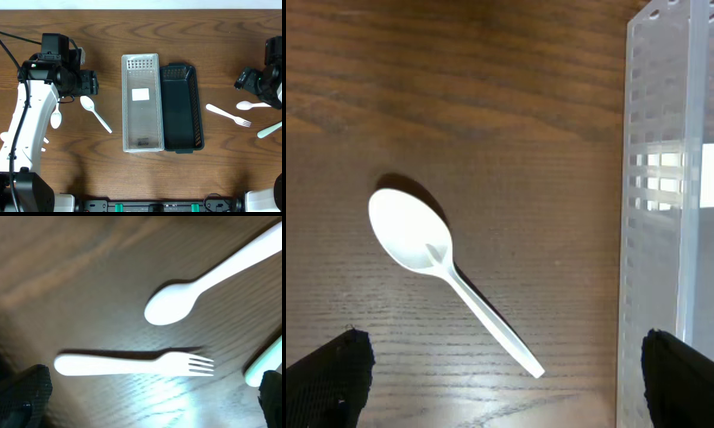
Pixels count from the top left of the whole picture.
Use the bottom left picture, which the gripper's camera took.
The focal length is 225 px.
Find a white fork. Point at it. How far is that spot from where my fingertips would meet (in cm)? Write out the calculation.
Where the fingertips would meet: at (153, 385), depth ~ 9.5 cm
White fork: at (135, 364), depth ~ 23.2 cm
Forward = object depth - fingertip depth = 23.2 - 9.5 = 13.7 cm
Right of the fingertips ~ -1.8 cm
Down from the fingertips ~ 2.9 cm
Total distance = sqrt(forward**2 + right**2 + down**2) = sqrt(13.7**2 + (-1.8)**2 + 2.9**2) = 14.1 cm
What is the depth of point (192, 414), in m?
0.242
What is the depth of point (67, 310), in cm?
22.6
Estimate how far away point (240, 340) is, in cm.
22.4
